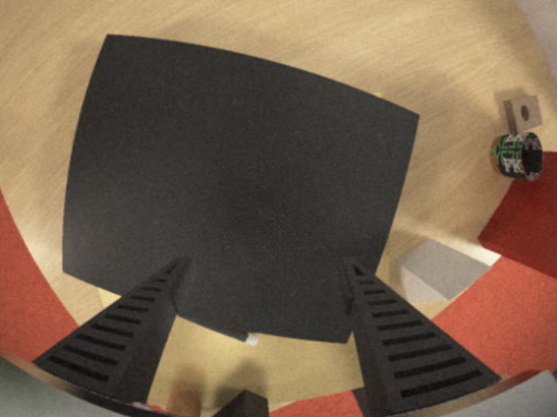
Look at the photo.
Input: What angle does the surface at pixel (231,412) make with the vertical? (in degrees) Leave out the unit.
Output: 0
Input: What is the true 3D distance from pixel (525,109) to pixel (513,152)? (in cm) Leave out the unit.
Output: 10
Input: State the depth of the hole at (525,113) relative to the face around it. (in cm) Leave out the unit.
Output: 1
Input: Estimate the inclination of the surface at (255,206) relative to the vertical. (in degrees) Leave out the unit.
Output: 90
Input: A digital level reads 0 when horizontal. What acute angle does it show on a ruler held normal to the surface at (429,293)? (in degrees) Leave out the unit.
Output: 0
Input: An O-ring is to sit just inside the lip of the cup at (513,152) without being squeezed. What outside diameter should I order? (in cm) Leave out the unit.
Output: 5
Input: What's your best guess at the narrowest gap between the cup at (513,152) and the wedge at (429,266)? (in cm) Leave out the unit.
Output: 11
